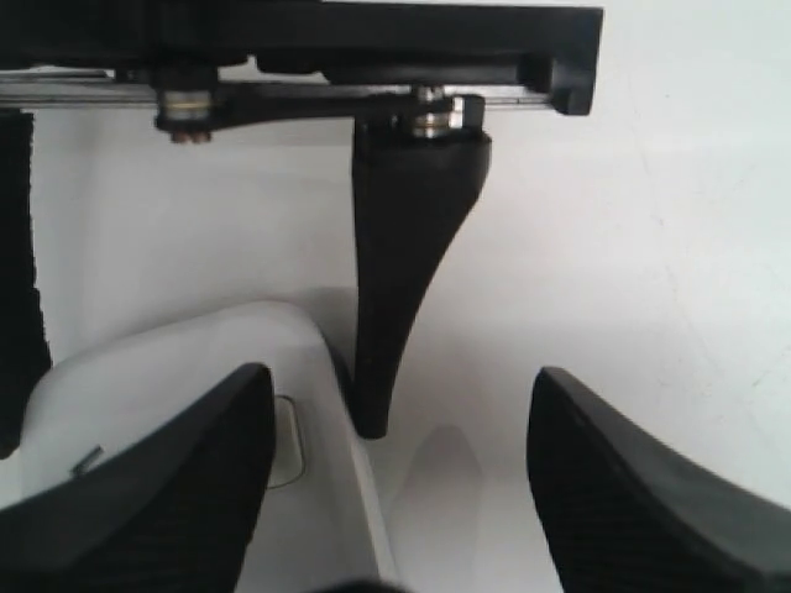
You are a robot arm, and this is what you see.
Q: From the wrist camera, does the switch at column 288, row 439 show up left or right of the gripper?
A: left
